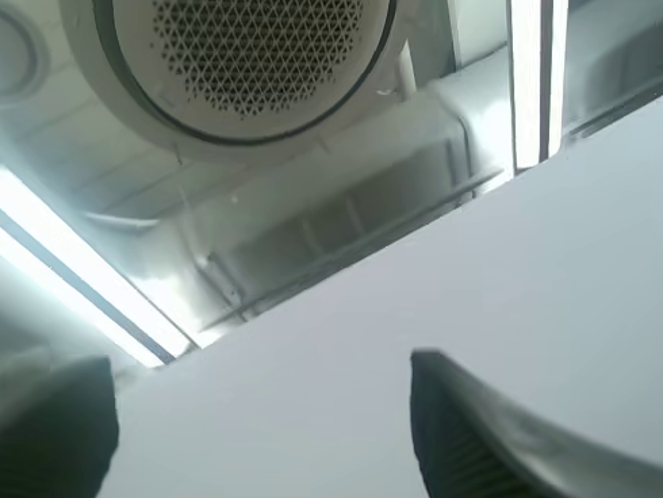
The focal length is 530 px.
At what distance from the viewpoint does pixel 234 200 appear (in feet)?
7.266

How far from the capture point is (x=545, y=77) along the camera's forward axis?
193.2 centimetres

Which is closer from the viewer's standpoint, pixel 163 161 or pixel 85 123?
pixel 85 123

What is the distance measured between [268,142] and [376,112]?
79.8 cm

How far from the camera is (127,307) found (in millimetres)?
2127

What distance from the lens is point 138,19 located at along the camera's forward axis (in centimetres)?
123.6

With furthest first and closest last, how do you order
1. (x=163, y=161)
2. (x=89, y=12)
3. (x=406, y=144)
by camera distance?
(x=163, y=161)
(x=406, y=144)
(x=89, y=12)

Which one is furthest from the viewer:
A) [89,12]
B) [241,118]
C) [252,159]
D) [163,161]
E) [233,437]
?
[163,161]

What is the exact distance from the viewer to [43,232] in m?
1.754

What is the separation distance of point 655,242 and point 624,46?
6.678 feet

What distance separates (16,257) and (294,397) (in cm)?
154.7

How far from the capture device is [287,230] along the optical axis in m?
2.196

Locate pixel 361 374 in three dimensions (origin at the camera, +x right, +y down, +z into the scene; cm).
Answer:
(3.3, 13.9, 58.6)

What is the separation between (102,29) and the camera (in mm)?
1234

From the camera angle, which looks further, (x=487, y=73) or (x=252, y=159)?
(x=487, y=73)

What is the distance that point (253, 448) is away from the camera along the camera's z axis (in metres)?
0.572

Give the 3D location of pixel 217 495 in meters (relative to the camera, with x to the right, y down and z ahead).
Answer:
(-0.121, 0.262, 0.554)

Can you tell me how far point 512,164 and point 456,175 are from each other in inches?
9.71

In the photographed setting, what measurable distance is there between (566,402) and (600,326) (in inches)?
3.50

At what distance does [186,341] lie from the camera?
2360 mm

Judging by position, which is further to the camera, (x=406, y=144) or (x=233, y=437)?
(x=406, y=144)

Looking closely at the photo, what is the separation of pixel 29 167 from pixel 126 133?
1.415 feet

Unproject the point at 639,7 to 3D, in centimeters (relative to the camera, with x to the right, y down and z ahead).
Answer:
(129.0, -101.5, 220.6)
